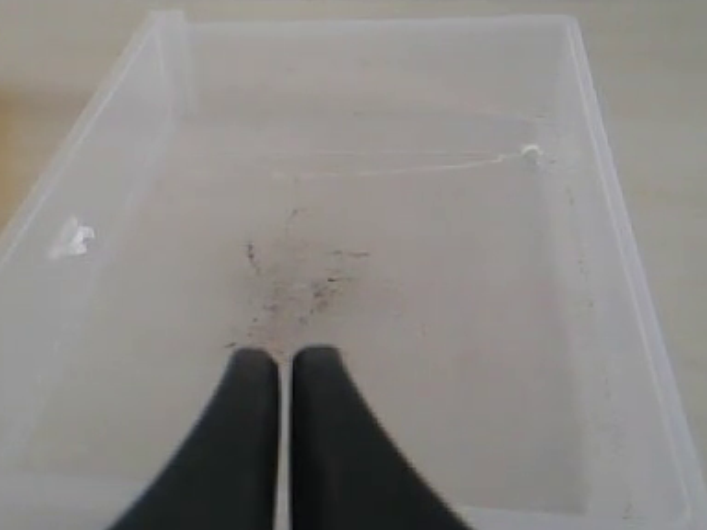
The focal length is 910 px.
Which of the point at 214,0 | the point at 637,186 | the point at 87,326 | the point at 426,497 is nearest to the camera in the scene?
the point at 426,497

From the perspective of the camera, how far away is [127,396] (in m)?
0.374

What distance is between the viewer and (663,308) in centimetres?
39.6

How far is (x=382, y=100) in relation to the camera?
0.546 metres

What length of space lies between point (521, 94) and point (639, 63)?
9.0cm

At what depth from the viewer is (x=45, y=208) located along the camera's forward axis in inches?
14.81

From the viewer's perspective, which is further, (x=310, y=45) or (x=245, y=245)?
(x=310, y=45)

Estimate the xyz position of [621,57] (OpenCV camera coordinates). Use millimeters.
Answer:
(168, -130, 573)

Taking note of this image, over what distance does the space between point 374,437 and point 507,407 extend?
27.0 centimetres

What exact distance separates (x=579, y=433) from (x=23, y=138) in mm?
378

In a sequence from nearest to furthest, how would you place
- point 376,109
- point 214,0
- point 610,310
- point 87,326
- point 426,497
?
point 426,497 → point 610,310 → point 87,326 → point 376,109 → point 214,0

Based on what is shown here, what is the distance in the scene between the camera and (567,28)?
1.613ft

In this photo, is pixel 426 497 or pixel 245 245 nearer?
pixel 426 497

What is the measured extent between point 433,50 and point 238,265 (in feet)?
0.602

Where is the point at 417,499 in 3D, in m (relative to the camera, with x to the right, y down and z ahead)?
(0.006, 0.021, 0.086)

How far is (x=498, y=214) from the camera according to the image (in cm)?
45.5

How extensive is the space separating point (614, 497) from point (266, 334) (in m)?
0.152

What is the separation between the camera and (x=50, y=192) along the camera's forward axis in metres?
0.381

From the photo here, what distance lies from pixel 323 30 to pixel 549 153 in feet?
0.476

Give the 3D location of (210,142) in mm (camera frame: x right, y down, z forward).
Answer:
(-84, -72, 528)

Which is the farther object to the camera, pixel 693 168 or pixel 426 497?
pixel 693 168

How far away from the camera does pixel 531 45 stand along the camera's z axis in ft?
1.672

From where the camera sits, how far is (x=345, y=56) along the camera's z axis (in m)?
0.526
